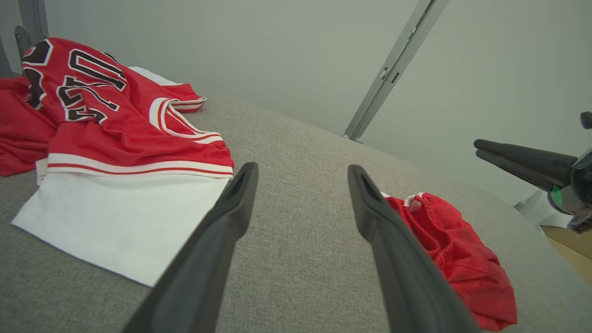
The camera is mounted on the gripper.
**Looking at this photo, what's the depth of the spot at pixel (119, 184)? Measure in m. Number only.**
0.191

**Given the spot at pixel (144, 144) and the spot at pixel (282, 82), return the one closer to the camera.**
spot at pixel (144, 144)

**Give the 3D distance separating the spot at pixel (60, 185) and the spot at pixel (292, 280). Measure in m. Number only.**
0.198

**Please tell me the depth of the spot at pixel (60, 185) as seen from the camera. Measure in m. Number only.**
0.162

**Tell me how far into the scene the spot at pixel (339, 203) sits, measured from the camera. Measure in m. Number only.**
0.283

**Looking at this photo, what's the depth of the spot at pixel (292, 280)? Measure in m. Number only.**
0.191

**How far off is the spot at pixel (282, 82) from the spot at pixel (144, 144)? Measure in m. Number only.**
0.482

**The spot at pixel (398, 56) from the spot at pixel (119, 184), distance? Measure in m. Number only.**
0.710

